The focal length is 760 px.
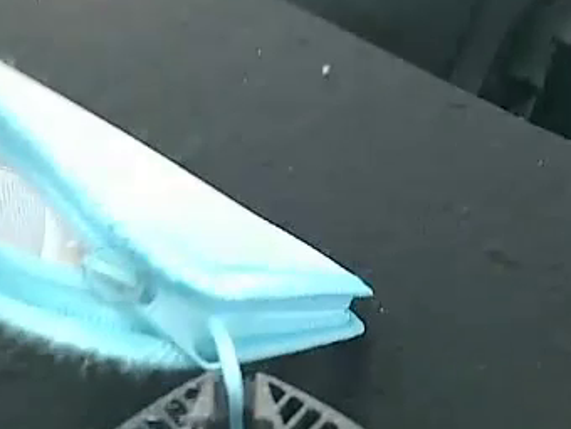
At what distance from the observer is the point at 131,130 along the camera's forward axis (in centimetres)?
36.1

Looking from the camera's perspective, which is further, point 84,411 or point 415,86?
point 415,86

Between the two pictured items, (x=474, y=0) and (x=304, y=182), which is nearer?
(x=304, y=182)

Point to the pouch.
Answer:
(12, 182)

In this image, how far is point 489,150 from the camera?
0.402 metres

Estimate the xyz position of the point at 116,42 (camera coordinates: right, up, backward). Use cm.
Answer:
(-8.9, 9.0, -41.2)

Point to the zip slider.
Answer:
[116,275]

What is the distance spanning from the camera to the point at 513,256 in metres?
0.346

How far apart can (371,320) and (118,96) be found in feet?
0.560

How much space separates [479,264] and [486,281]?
10 mm

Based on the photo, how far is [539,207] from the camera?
37.5cm

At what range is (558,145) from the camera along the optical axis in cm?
41.9

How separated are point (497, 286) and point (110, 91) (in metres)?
0.208

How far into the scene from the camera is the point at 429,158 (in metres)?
0.387

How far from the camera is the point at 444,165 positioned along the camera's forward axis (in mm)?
386

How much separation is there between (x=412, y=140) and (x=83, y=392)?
218 millimetres

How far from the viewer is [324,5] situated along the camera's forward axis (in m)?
0.752

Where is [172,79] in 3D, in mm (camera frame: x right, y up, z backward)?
(-58, 68, -396)

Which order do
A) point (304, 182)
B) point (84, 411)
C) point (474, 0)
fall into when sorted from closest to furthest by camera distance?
1. point (84, 411)
2. point (304, 182)
3. point (474, 0)
